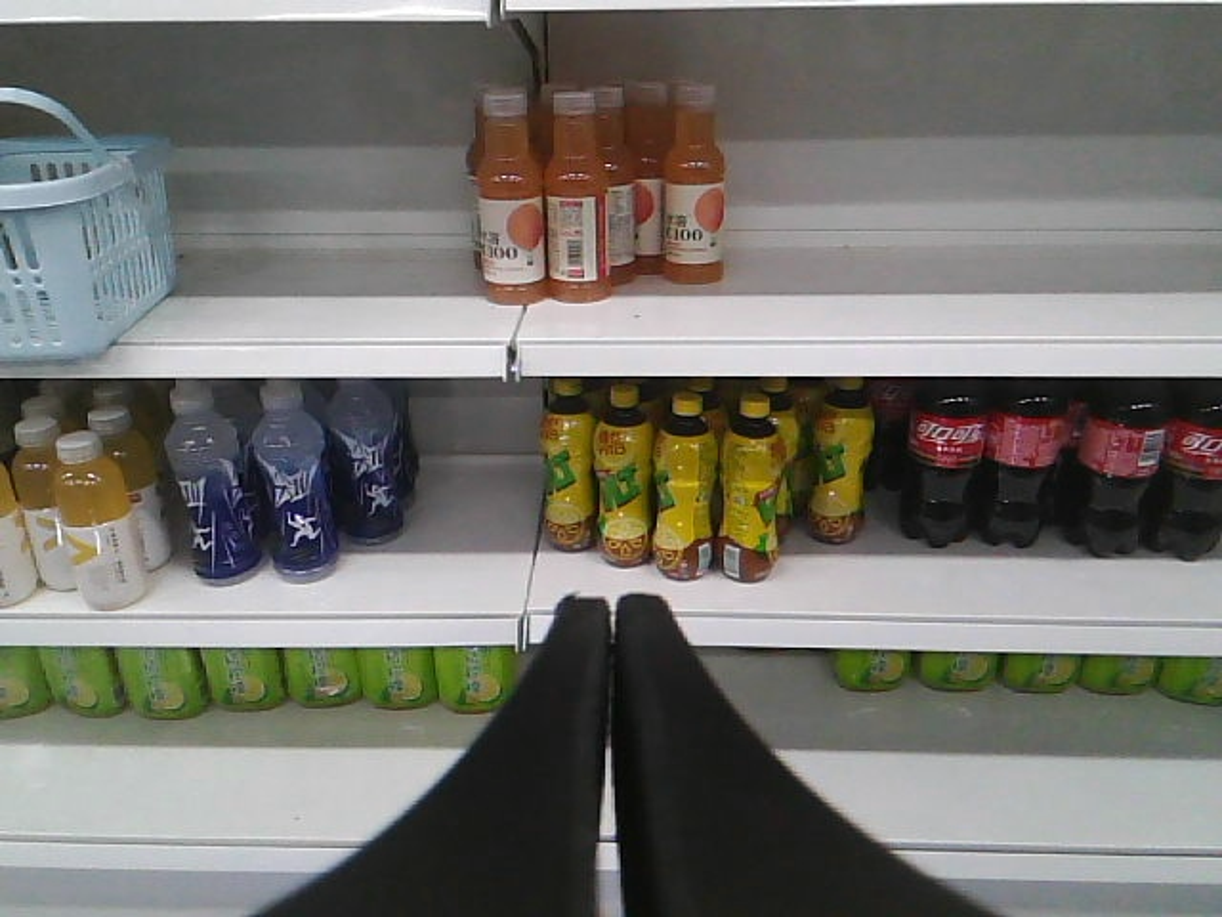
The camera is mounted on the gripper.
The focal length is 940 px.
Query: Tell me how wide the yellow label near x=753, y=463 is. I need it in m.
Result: 0.052m
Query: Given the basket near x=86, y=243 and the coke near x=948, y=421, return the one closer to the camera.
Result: The basket
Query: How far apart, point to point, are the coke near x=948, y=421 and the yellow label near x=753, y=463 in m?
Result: 0.224m
